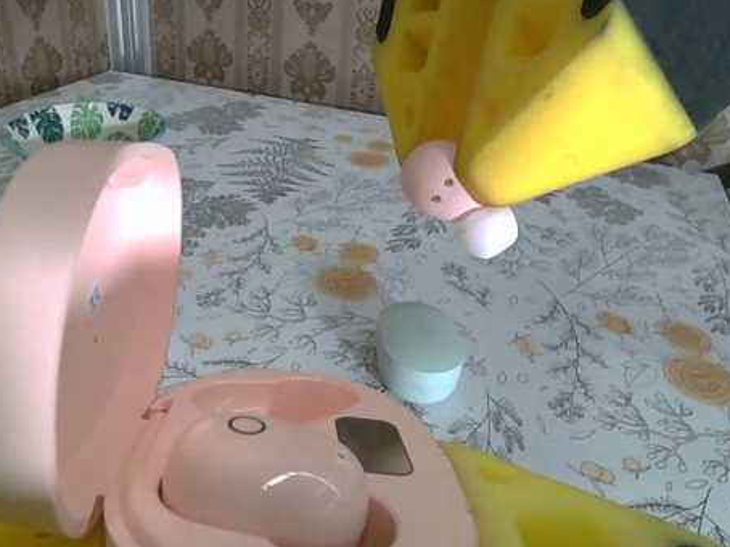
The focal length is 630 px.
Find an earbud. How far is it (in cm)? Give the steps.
Position in the image: (246, 473)
Endpoints: (170, 449), (366, 512)
Apparent span = √((366 − 170)² + (512 − 449)²) = 206 px
Physical span ≈ 2.1 cm
Distance = focal length × physical span ÷ apparent span = 630 × 2.1 ÷ 206 = 6.4 cm
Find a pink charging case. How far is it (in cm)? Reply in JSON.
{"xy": [65, 425], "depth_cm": 5.6}
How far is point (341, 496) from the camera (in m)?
0.061
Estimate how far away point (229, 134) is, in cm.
63.1
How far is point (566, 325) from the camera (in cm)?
37.0
